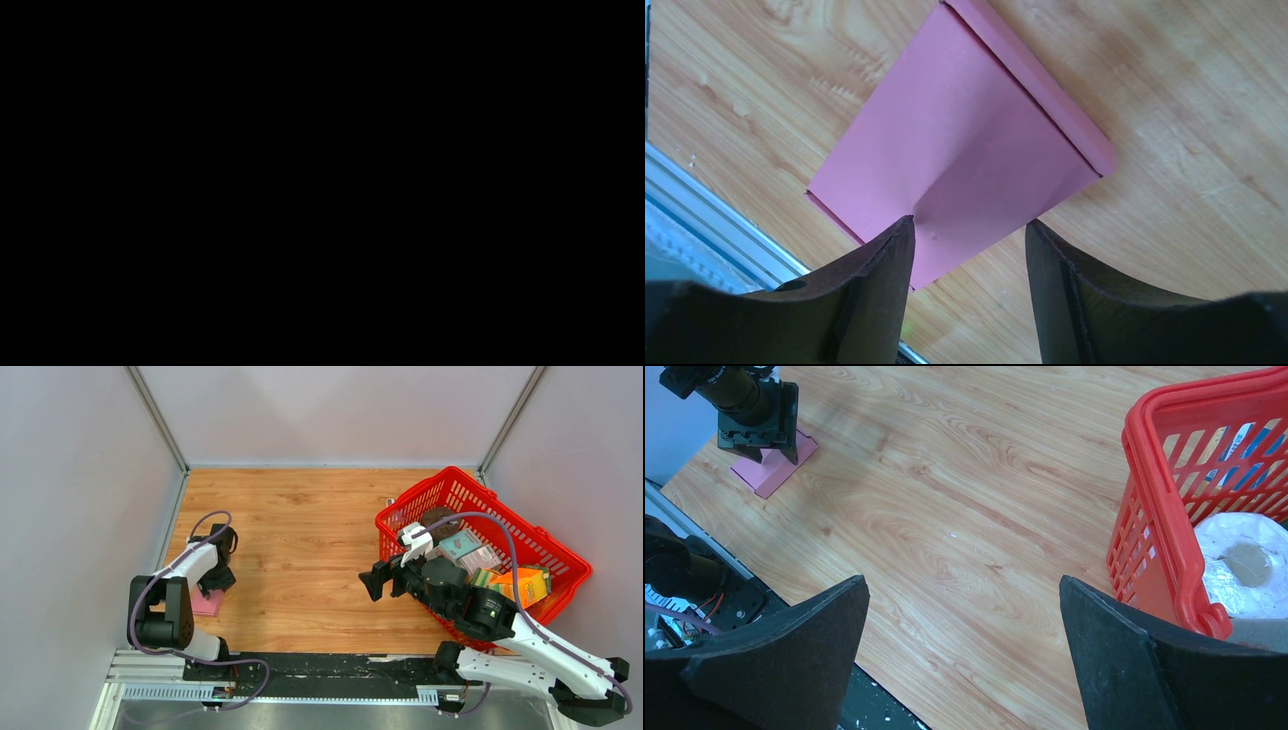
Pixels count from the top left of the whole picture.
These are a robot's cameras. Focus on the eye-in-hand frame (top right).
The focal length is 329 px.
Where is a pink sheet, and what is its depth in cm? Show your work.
Position in the image: (963, 152)
Opposite edges: (882, 82), (1015, 230)
Apparent size = √((1015 − 882)² + (230 − 82)²) = 199 px
Physical size ≈ 8.3 cm
Distance from the camera = focal length × physical size ÷ apparent size = 329 × 8.3 ÷ 199 = 13.7 cm
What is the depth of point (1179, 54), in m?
0.111
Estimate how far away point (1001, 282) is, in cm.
19.4
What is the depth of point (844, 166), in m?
0.156
